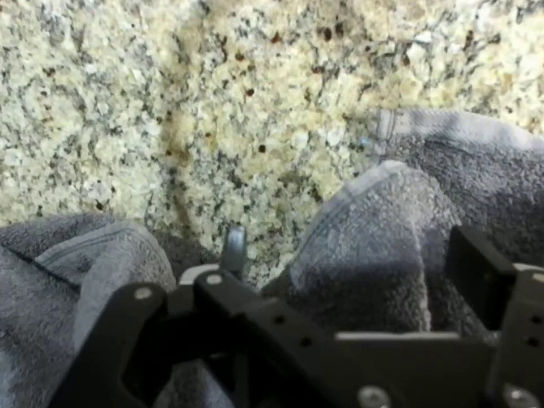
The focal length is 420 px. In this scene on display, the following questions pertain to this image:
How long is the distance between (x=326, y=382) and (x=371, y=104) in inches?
7.52

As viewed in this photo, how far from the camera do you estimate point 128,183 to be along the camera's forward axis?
0.267m

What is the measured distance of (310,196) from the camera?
0.841 ft

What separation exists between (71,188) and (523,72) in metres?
0.277

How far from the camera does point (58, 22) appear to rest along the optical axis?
0.242m

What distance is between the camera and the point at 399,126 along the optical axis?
23.4 cm

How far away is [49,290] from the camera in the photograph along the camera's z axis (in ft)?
0.903

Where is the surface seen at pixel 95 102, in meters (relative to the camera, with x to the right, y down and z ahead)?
(-0.107, -0.062, 0.254)

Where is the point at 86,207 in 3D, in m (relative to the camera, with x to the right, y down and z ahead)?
(-0.123, 0.002, 0.276)

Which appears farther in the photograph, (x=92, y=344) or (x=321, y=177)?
(x=321, y=177)

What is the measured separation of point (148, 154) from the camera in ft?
0.853

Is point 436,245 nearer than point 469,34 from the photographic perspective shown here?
Yes

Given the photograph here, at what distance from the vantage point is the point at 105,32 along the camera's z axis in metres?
0.240

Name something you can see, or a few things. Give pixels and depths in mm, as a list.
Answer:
- grey cloth (372, 226): 179 mm

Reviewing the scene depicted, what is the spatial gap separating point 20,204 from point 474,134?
286 mm

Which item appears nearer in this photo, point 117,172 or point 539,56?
point 539,56

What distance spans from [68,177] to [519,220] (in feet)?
0.877

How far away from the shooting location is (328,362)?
78mm
